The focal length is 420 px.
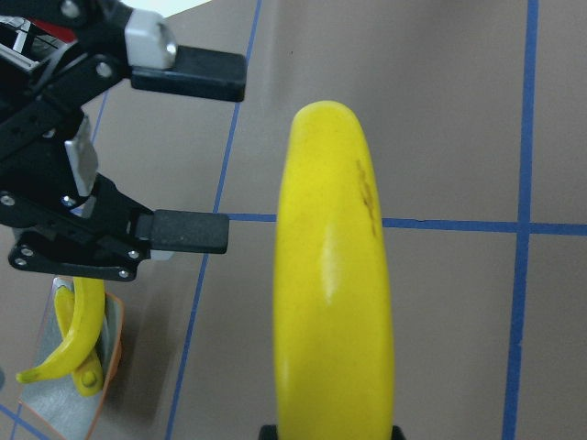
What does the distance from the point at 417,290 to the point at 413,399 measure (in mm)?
103

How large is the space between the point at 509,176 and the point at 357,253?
0.331 meters

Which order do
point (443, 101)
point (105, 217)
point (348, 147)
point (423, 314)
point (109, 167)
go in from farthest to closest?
1. point (109, 167)
2. point (443, 101)
3. point (423, 314)
4. point (105, 217)
5. point (348, 147)

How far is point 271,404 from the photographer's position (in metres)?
0.485

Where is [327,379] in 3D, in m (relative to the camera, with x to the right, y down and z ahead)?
(0.010, 0.048, 0.125)

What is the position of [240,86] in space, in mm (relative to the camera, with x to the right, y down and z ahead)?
(-23, -58, 186)

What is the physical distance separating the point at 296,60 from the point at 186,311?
1.276 ft

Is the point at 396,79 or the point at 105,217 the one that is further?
the point at 396,79

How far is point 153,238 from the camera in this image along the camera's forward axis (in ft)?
0.809

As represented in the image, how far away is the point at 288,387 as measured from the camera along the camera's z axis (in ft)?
0.427

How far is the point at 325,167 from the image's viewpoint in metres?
0.150

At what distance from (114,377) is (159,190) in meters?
0.302

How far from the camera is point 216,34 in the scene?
0.728 meters

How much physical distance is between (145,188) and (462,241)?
53.4cm

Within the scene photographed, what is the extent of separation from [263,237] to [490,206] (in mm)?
274

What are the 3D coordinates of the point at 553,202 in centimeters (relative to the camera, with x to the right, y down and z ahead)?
(23.2, -1.5, 37.7)

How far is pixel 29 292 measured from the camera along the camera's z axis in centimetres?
86.7

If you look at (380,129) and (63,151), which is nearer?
(63,151)

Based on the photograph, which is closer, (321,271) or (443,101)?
(321,271)

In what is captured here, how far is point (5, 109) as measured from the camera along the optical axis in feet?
0.602

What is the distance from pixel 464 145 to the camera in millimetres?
435

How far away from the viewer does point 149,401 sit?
595mm

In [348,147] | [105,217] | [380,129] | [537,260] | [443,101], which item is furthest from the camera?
[380,129]
